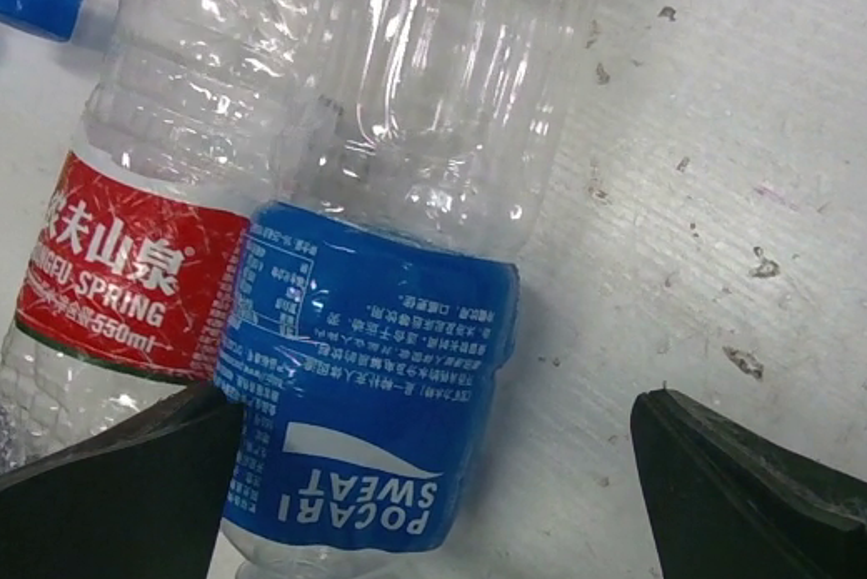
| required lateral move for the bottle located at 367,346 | left |
